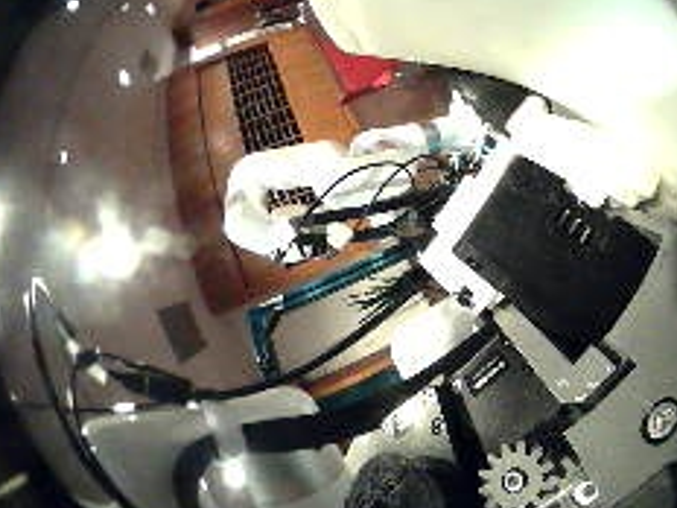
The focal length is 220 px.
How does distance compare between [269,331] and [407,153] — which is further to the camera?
[269,331]

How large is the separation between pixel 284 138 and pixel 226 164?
95.2 cm

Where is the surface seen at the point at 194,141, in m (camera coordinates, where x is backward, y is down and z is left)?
(-2.917, -1.651, 2.326)

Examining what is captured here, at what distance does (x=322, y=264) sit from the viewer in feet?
10.072

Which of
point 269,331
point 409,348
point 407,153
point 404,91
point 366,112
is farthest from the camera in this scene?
point 366,112

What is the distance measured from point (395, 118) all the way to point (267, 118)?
214.1 centimetres

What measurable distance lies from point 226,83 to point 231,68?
15.94 inches

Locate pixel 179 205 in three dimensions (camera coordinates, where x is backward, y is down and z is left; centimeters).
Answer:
(-292.4, -64.2, 239.0)

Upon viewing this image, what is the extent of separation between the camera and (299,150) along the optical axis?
39.3 cm

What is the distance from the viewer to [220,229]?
2.972m

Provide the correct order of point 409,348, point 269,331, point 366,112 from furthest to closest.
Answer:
1. point 366,112
2. point 269,331
3. point 409,348

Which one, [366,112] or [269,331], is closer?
[269,331]

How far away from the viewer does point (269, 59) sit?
305.4 cm

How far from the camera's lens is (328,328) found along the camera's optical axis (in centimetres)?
334.2

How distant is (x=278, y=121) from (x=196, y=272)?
8.312ft

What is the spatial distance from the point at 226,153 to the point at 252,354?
118.21 inches

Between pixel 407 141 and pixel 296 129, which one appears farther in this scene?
pixel 296 129

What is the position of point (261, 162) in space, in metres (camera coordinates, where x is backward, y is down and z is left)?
(-0.401, -0.172, 0.154)

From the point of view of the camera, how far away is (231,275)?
2990 millimetres

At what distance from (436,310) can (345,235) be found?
15.8 cm

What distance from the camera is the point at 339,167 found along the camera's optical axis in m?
0.353

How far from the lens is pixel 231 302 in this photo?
9.812ft

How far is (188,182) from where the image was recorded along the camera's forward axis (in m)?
2.930
